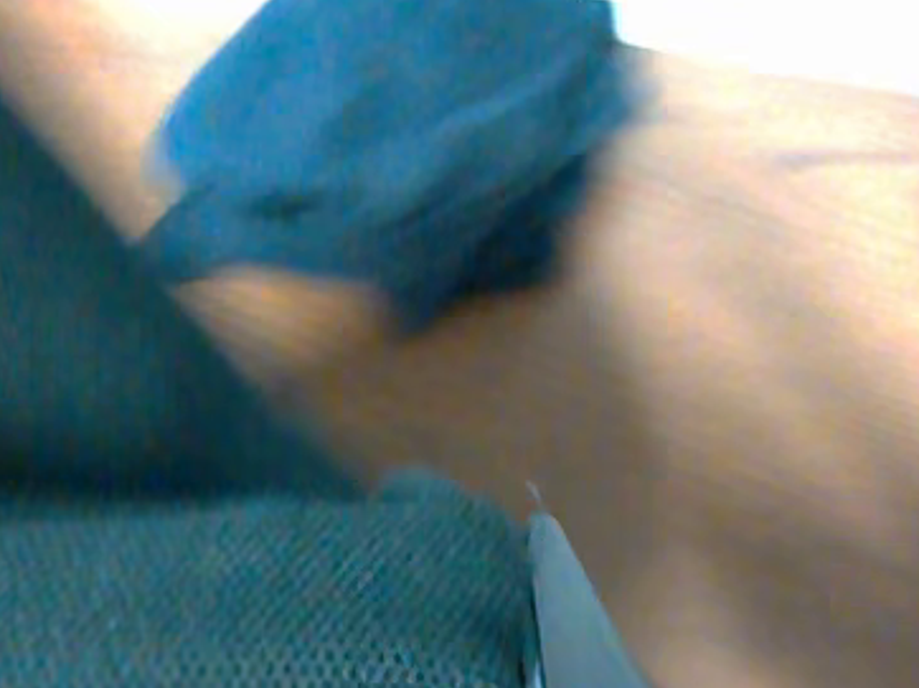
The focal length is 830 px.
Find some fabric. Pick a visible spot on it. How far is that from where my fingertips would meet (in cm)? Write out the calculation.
Where the fingertips would meet: at (495, 586), depth: about 9.5 cm
Fabric: at (394, 120), depth: about 46.3 cm
Ahead = object depth - fingertip depth = 46.3 - 9.5 = 36.8 cm
Right of the fingertips: about -5.8 cm
Down from the fingertips: about -12.6 cm
Total distance = sqrt(ahead^2 + right^2 + down^2) = sqrt(36.8^2 + (-5.8)^2 + (-12.6)^2) = 39.3 cm
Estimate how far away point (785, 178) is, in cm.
50.9
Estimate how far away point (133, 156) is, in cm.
58.7
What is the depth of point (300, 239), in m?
0.455
